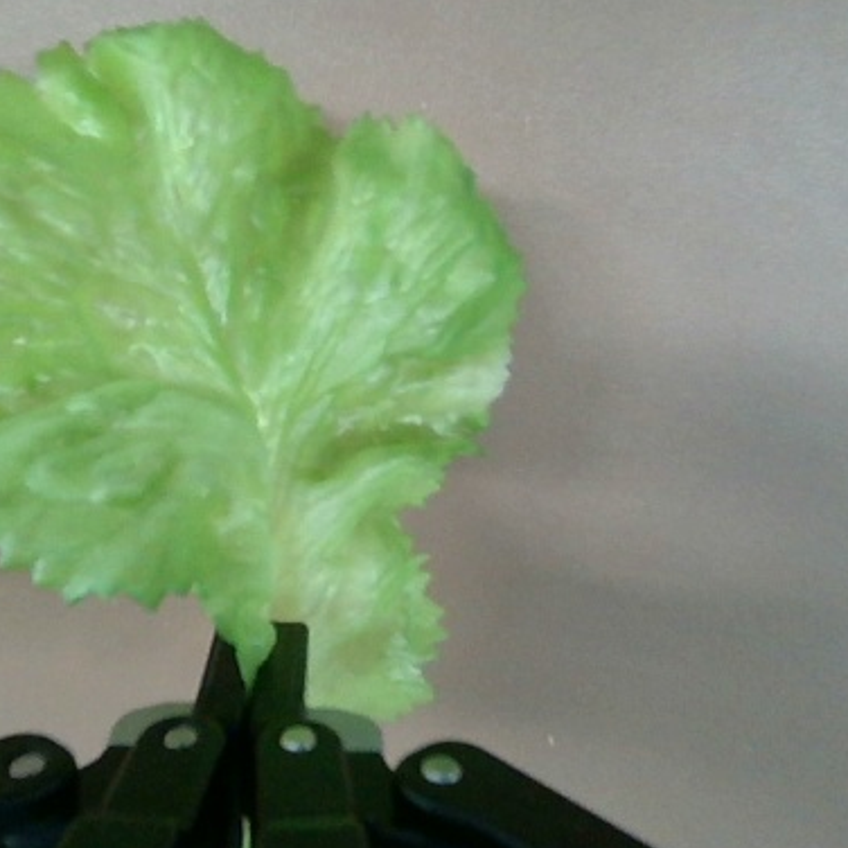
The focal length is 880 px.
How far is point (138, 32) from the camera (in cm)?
14.3
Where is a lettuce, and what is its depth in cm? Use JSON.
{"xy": [186, 330], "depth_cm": 14.3}
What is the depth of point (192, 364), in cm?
14.3
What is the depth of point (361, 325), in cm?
14.4
